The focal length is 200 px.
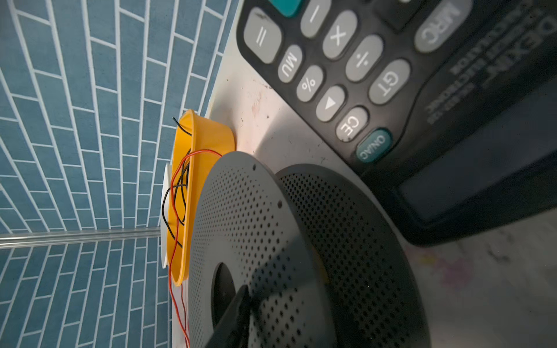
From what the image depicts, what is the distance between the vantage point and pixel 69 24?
32.9 cm

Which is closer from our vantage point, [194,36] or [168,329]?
[194,36]

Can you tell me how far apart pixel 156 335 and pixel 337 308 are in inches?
36.29

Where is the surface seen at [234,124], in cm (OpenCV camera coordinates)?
(-8.0, -8.8, 32.0)

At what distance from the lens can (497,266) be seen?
0.250 feet

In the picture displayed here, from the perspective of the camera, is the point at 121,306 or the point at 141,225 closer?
the point at 121,306

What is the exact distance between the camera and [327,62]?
0.287 feet

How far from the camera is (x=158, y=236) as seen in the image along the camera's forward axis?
889mm

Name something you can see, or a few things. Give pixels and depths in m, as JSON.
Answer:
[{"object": "grey perforated spool", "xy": [241, 225], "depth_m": 0.113}]

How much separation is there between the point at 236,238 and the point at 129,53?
0.46m

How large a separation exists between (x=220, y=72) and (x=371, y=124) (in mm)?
411

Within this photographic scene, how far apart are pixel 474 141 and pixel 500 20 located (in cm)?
3.2

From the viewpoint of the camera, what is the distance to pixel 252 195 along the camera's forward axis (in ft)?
0.35

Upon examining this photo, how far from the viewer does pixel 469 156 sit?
6.6 cm

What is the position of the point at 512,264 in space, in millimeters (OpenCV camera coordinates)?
(86, 29, 73)

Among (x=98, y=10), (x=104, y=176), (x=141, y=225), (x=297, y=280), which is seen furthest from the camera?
(x=141, y=225)

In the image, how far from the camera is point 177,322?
609 mm

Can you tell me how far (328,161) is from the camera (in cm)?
15.0
